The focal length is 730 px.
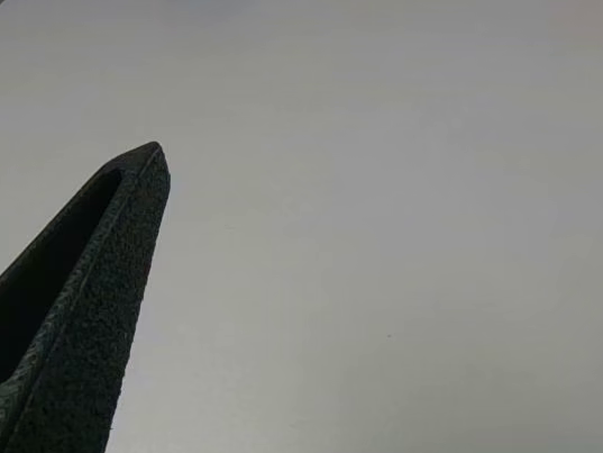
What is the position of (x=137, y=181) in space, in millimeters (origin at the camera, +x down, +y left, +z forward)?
(-7, 24, 111)

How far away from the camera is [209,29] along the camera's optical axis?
44.5 centimetres

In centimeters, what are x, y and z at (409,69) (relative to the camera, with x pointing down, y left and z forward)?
(-8.6, -6.0, 38.9)

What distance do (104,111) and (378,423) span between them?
0.235 m

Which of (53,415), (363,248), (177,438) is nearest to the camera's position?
(53,415)

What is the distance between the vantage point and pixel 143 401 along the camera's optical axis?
0.259 m

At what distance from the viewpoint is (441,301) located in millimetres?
271

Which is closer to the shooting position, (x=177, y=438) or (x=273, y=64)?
(x=177, y=438)

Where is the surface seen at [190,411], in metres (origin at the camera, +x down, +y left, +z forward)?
(0.062, 0.036, 0.253)

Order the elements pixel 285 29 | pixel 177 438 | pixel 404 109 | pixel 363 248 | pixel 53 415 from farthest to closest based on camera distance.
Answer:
pixel 285 29
pixel 404 109
pixel 363 248
pixel 177 438
pixel 53 415

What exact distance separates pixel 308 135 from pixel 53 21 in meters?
0.217

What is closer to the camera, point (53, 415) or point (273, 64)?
point (53, 415)

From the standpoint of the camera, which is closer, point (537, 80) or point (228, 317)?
point (228, 317)

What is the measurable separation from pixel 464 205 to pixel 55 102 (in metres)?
0.230

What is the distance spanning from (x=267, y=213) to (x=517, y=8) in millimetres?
221

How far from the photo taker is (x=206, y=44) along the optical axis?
1.423ft

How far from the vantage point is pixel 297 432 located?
0.241 metres

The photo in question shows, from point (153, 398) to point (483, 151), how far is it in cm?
18.0

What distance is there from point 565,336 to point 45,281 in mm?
204

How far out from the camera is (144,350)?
0.901 feet

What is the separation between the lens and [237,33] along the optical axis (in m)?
0.439

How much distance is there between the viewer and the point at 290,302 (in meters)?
0.281

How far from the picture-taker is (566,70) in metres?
0.373
